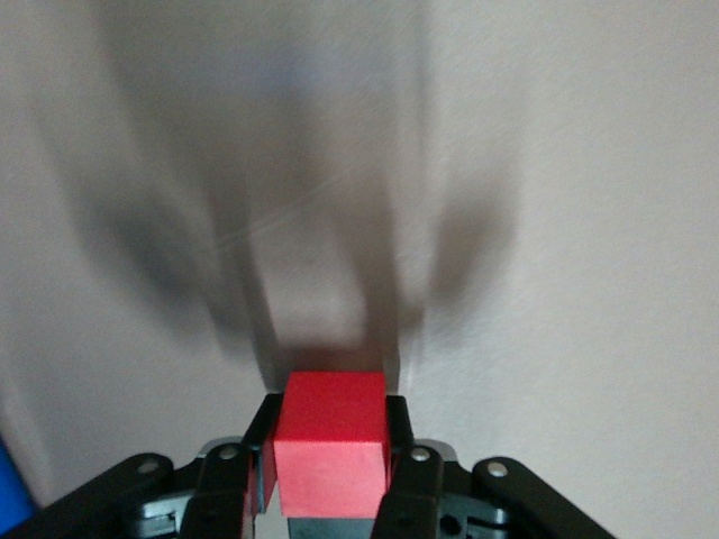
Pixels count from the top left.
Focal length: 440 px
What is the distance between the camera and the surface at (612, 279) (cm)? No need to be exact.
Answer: The camera is 14 cm from the surface at (612, 279).
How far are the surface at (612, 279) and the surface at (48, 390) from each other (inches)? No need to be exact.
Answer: I get 8 in.
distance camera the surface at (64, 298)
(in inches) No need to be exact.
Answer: Maybe 6 in.
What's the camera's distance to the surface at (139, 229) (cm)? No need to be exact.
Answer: Depth: 14 cm.
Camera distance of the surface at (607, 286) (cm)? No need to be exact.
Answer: Close to 14 cm.
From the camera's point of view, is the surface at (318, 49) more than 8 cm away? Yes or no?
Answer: yes
